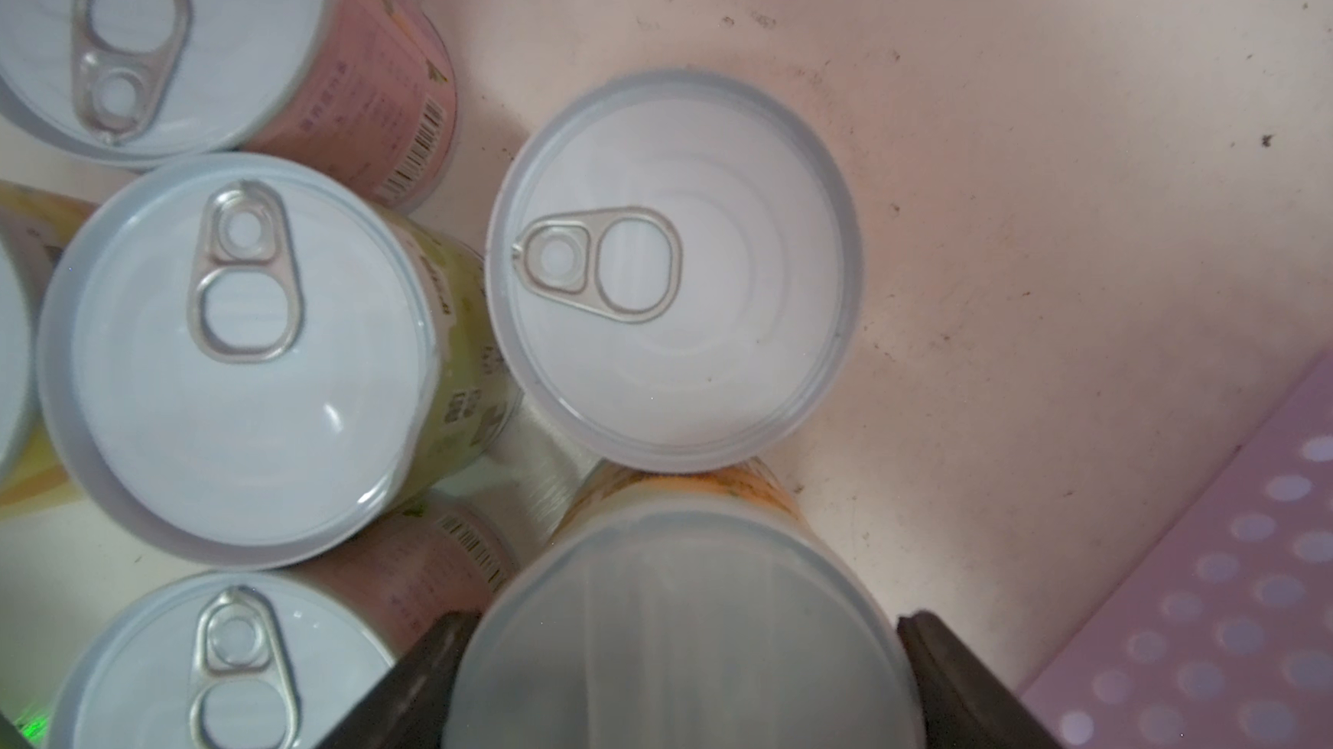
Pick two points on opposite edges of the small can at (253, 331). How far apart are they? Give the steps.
Actual size ~ 7.4 cm
Endpoints: (155, 171), (370, 521)
Size in pixels = sqrt((370 - 155)**2 + (521 - 171)**2) = 411 px
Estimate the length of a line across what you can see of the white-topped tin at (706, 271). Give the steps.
Actual size ~ 7.4 cm
Endpoints: (486, 271), (862, 271)
Size in pixels = 862 - 486 = 376 px
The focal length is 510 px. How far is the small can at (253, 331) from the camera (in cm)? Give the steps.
Depth = focal length * actual size / size in pixels = 510 * 7.4 / 411 = 9.2 cm
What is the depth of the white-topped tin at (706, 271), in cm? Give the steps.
Depth = focal length * actual size / size in pixels = 510 * 7.4 / 376 = 10.0 cm
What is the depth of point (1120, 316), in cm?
16.7
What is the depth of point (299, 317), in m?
0.099
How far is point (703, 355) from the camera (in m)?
0.103
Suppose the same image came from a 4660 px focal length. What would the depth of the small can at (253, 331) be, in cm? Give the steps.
Depth = focal length * actual size / size in pixels = 4660 * 7.4 / 411 = 83.9 cm
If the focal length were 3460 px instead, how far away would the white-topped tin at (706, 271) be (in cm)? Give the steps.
Depth = focal length * actual size / size in pixels = 3460 * 7.4 / 376 = 68.1 cm
